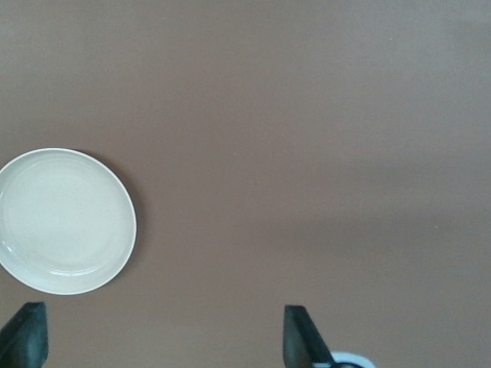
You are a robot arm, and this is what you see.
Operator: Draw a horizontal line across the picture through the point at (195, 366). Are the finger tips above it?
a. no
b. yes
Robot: b. yes
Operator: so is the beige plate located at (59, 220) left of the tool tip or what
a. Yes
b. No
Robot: a. Yes
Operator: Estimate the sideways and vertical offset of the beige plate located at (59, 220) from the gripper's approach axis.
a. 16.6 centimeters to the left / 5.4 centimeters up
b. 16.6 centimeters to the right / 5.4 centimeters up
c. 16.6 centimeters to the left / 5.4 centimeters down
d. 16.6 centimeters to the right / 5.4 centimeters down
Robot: c. 16.6 centimeters to the left / 5.4 centimeters down
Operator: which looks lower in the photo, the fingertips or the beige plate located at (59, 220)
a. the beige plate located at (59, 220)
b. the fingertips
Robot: b. the fingertips
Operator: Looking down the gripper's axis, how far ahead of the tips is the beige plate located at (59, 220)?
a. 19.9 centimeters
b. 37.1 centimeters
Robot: b. 37.1 centimeters
